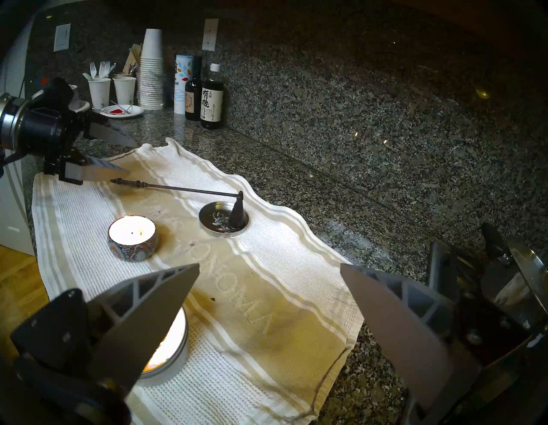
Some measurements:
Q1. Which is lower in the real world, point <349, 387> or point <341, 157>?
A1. Point <349, 387>

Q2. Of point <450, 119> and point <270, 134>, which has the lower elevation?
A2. Point <270, 134>

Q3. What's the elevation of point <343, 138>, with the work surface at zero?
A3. 11.7 centimeters

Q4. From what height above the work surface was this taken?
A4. 24.0 centimeters

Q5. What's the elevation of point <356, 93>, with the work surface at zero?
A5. 22.8 centimeters

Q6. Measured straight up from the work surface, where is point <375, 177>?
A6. 6.1 centimeters

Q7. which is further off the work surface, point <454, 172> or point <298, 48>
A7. Point <298, 48>

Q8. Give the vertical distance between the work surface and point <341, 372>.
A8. 0.0 centimeters

